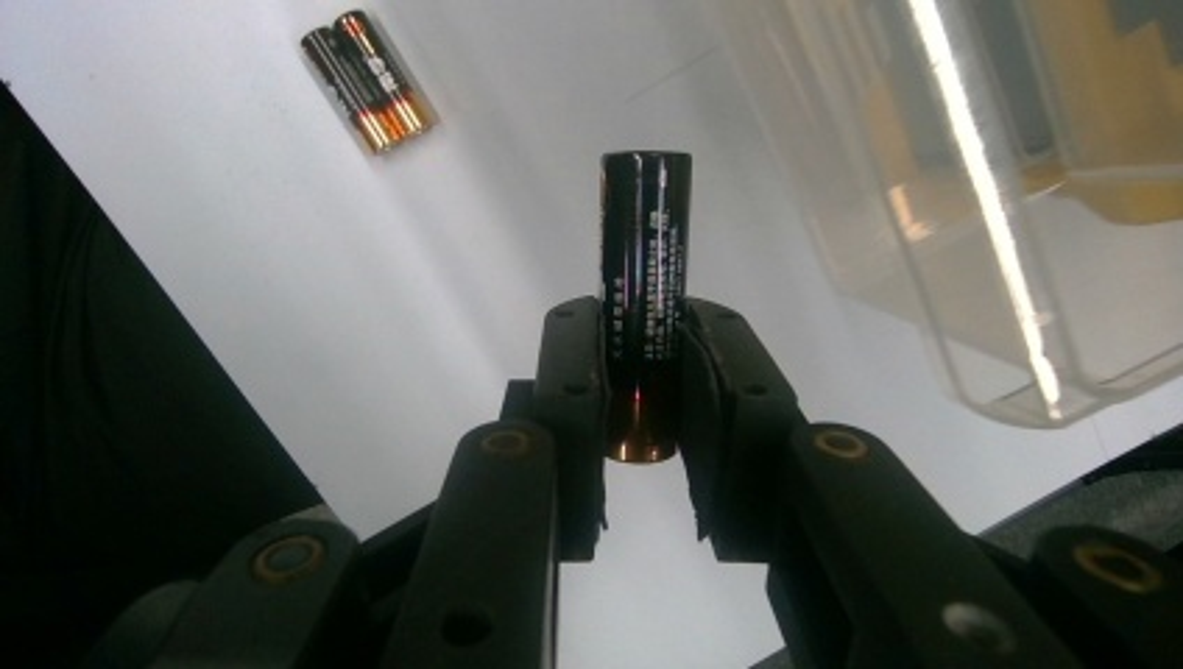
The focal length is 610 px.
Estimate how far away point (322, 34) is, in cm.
22.9
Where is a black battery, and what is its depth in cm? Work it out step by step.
Pixel: (643, 280)
Opposite edges: (647, 151), (647, 461)
Apparent span = 461 - 151 = 310 px
Actual span ≈ 5.3 cm
Depth = focal length · actual span / apparent span = 610 · 5.3 / 310 = 10.4 cm
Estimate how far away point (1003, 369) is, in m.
0.300
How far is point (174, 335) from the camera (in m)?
0.321
